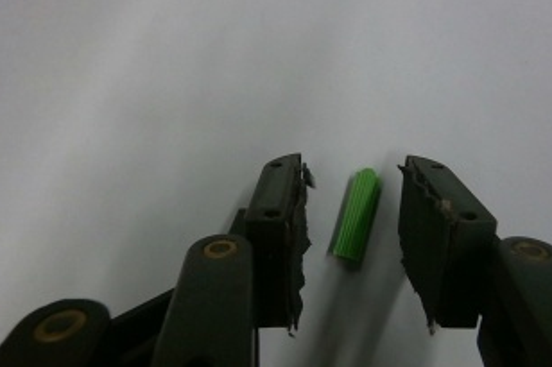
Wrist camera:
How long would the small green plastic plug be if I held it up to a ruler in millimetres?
26
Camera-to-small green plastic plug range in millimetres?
106
